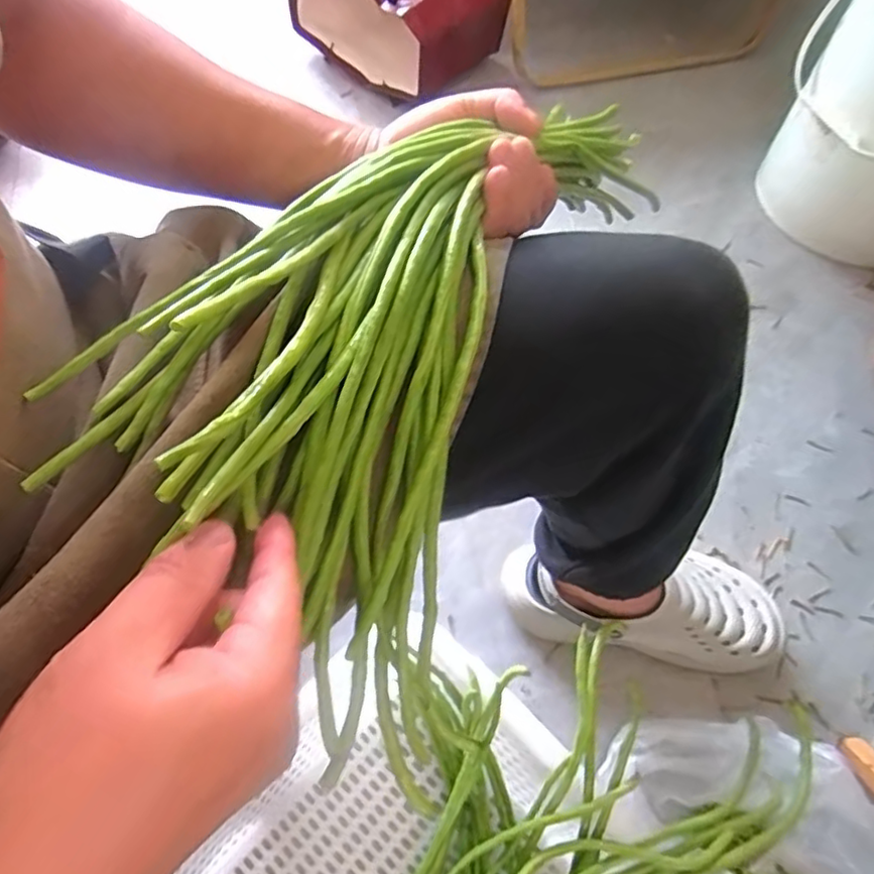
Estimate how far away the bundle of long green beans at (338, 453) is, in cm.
34.0
